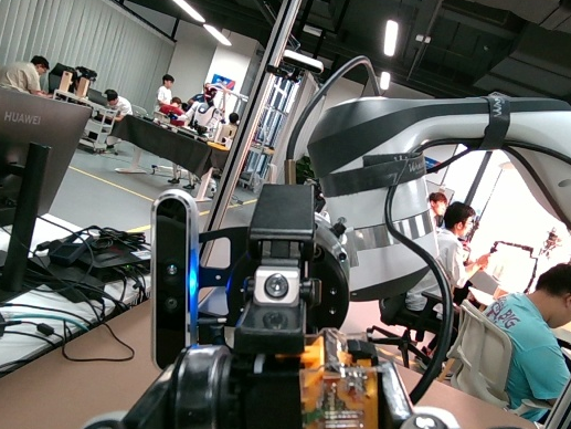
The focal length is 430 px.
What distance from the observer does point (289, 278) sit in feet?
0.475

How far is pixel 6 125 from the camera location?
907 millimetres

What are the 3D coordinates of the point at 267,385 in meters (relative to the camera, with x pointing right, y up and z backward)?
(-0.005, -0.049, -0.123)

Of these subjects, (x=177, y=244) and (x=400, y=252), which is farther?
(x=400, y=252)

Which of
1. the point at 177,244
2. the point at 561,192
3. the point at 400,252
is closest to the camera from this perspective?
the point at 177,244

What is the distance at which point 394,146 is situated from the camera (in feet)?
1.329

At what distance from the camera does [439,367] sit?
0.271 meters

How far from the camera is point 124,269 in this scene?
4.098ft

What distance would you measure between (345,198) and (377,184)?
3.4 centimetres

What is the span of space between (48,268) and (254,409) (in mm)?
1126

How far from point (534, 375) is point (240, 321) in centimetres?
200.5

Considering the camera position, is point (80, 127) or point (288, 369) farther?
point (80, 127)

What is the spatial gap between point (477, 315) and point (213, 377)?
215.6 cm

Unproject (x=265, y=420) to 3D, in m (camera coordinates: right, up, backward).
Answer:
(-0.006, -0.059, -0.122)

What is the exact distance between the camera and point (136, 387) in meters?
0.816

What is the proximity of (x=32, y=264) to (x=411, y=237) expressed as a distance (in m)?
1.018

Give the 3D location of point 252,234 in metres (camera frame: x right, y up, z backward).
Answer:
(-0.013, -0.008, -0.169)

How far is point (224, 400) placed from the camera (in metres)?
0.124

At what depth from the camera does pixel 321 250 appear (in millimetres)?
248

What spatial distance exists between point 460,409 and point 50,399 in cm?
103.4

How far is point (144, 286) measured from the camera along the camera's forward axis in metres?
1.239

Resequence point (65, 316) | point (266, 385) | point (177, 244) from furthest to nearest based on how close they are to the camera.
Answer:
point (65, 316)
point (177, 244)
point (266, 385)

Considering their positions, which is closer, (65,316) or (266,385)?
(266,385)
